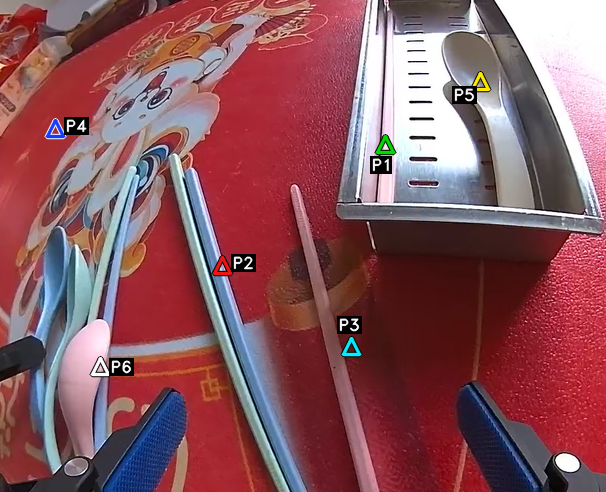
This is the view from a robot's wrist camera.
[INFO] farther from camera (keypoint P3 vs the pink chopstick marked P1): the pink chopstick marked P1
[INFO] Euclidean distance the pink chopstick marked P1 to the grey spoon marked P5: 3.0 inches
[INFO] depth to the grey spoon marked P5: 6.8 inches
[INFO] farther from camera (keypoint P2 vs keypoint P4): keypoint P4
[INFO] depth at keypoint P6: 6.1 inches
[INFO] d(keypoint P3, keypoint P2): 3.0 inches
